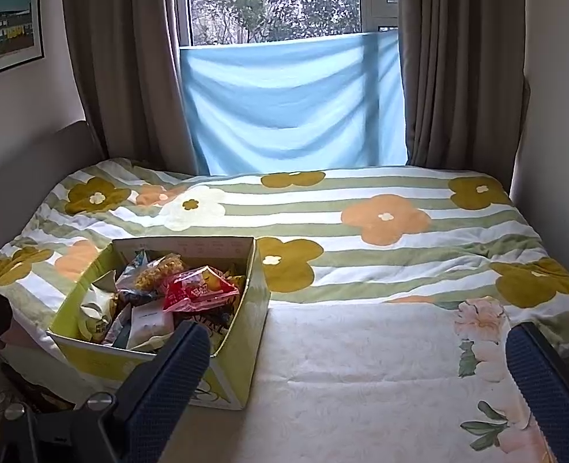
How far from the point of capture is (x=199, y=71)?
1507 mm

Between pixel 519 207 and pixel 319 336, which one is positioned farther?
pixel 519 207

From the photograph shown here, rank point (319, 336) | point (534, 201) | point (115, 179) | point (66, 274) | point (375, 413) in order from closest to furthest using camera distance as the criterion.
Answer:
point (375, 413) → point (319, 336) → point (66, 274) → point (534, 201) → point (115, 179)

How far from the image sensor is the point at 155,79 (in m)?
1.47

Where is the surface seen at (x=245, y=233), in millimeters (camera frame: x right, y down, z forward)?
(-120, 6, 1080)

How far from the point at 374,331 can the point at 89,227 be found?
1070 millimetres

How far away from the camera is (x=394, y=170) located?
1275 millimetres

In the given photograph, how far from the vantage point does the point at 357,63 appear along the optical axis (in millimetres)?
1402

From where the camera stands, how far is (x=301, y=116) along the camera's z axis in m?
1.53

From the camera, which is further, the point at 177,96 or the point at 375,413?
the point at 177,96

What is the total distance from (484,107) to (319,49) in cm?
76.2

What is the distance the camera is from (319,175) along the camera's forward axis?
1319 mm

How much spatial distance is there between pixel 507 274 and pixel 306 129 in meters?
1.11

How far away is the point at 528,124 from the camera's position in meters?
1.13

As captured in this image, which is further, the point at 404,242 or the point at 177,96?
the point at 177,96

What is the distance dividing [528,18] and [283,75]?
3.573ft

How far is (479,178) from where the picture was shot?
3.773 feet

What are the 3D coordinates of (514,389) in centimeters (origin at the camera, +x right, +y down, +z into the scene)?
(28.2, 20.8, 34.8)

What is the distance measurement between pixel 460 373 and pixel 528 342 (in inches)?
14.71

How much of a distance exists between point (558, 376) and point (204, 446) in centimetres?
43.7

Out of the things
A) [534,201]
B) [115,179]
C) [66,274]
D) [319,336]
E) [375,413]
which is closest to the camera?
[375,413]

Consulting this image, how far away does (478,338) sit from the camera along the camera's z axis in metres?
0.43

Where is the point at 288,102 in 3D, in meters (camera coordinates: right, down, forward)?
(0.004, -0.572, 1.512)
